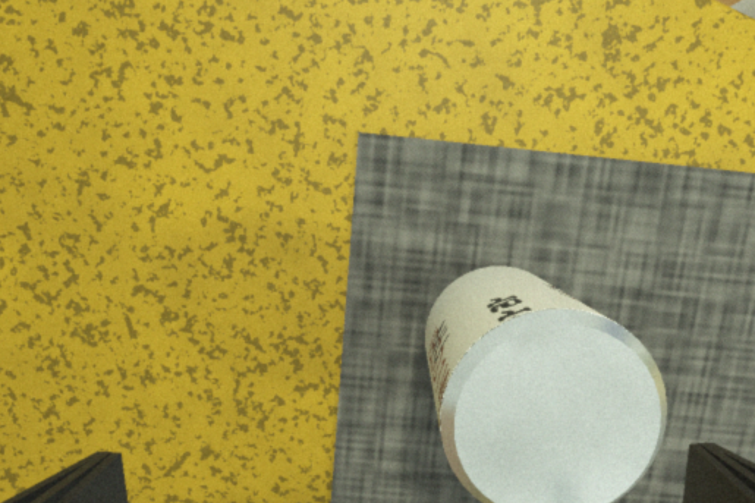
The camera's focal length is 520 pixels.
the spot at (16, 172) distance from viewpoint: 0.254 m
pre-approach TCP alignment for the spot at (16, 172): left: 0.189 m; up: 0.062 m
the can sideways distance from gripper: right: 0.042 m
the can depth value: 0.163 m
